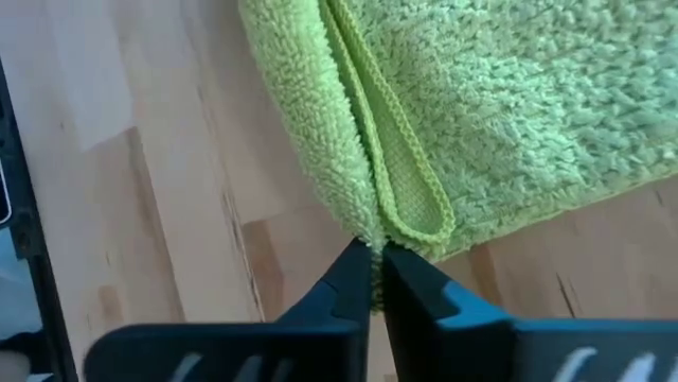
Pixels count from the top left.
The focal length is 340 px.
If I'm looking through this camera, how far away is point (343, 298)?
(A) 2.6in
(B) 1.5in
(A) 2.6in
If I'm looking through this camera, how far away is point (353, 156)?
(A) 6.5in
(B) 4.1in
(C) 1.7in
(D) 2.6in
(B) 4.1in
If I'm looking through this camera, how far away is point (322, 306)?
(A) 1.5in
(B) 0.9in
(C) 2.5in
(C) 2.5in
If I'm looking through this camera, how far away is point (233, 308)?
(A) 2.8in
(B) 10.8in
(C) 5.5in
(C) 5.5in
